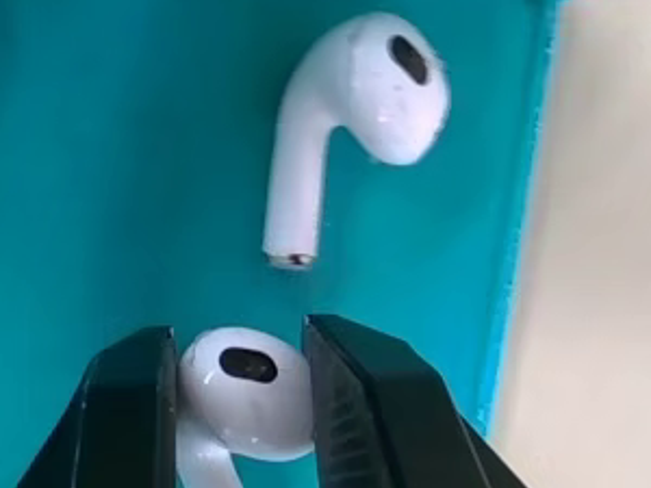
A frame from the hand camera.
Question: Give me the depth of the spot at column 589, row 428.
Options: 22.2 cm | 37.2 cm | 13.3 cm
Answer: 13.3 cm

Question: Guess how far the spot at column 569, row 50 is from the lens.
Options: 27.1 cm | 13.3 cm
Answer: 13.3 cm

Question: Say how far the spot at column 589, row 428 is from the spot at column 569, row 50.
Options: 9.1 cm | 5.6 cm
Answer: 5.6 cm

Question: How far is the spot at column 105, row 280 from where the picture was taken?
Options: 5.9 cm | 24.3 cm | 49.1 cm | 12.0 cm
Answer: 12.0 cm

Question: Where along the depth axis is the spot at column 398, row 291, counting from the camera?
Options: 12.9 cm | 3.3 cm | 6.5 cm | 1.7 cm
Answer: 12.9 cm

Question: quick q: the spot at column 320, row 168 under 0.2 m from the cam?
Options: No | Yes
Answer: Yes

